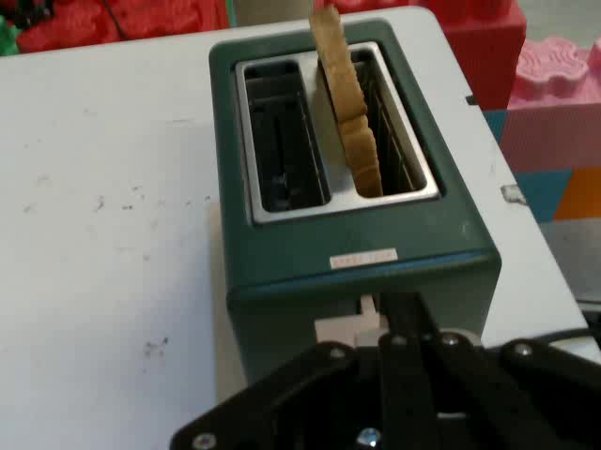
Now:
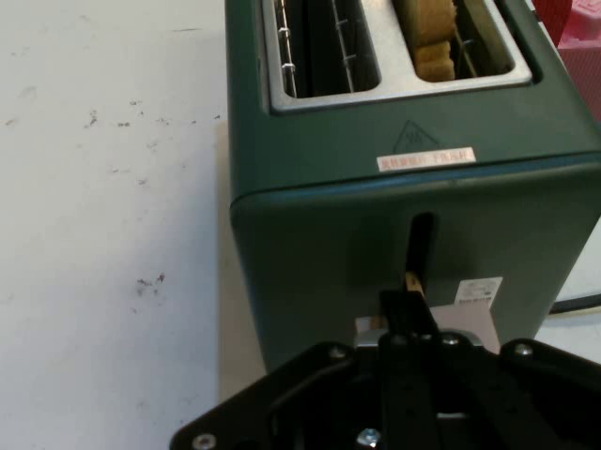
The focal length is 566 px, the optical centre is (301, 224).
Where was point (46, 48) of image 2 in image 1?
[56, 141]
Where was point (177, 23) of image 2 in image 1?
[169, 116]
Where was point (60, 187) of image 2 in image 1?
[75, 265]
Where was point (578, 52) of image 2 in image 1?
[526, 113]
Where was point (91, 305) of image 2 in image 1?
[107, 367]
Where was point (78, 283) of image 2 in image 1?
[95, 349]
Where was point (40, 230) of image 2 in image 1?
[60, 304]
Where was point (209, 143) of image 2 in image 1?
[202, 221]
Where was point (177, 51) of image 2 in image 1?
[170, 140]
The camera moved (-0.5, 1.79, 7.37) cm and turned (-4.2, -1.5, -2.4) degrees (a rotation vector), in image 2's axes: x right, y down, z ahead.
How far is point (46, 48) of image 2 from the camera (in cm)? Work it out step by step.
Match in image 1: (56, 141)
Lens distortion: small
Without the rotation = (56, 141) rotated by (4.2, 1.5, 2.4) degrees = (75, 89)
Shift in y = 89 - 48 = 41 px
Pixels from centre = 89 - 224 = -135 px
Depth = (focal length * move down - pixels from centre * move ahead) / shift = (566 * 1.79 - (-135) * 7.37) / 41 = (1013.14 - (-994.95)) / 41 = 2008.09 / 41 = 49.0 cm
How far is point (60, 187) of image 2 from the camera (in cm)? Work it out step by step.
Match in image 1: (75, 265)
Lens distortion: small
Without the rotation = (75, 265) rotated by (4.2, 1.5, 2.4) degrees = (92, 214)
Shift in x = 92 - 60 = 32 px
Pixels from centre = 92 - 301 = -209 px
Depth = (focal length * move right - pixels from centre * move ahead) / shift = (566 * (-0.5) - (-209) * 7.37) / 32 = (-283 - (-1540.33)) / 32 = 1257.33 / 32 = 39.3 cm
